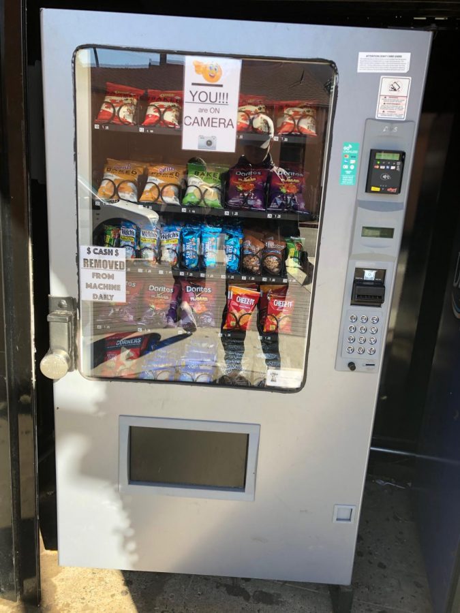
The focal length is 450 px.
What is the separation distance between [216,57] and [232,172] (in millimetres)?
424

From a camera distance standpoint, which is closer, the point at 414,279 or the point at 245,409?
the point at 245,409

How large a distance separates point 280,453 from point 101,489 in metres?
0.70

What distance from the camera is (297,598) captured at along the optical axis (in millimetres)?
1892

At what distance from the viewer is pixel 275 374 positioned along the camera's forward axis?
5.51 feet

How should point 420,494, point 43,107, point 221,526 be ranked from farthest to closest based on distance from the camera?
point 420,494 → point 221,526 → point 43,107

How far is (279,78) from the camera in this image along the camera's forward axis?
1.53 meters

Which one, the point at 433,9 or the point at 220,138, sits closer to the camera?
the point at 220,138

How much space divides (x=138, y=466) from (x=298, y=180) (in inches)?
48.9

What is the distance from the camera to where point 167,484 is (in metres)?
1.72

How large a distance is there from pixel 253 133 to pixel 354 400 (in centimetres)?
100

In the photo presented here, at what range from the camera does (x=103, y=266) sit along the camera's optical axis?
1.55m

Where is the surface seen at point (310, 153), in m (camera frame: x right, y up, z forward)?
(0.29, 0.55, 1.61)

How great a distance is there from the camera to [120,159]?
1.71 metres

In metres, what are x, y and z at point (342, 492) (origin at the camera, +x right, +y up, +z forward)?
(0.42, -0.70, 1.68)

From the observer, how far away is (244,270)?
1769mm

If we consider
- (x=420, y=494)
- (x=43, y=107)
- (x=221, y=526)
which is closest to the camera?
(x=43, y=107)

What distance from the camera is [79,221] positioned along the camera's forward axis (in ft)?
4.90

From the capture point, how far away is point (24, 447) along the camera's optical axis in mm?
1658

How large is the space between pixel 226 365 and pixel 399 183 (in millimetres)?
916

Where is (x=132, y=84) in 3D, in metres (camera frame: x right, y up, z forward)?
(-0.34, 0.78, 1.58)

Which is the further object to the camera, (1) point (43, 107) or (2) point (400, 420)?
(2) point (400, 420)

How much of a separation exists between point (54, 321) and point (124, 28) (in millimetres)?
945
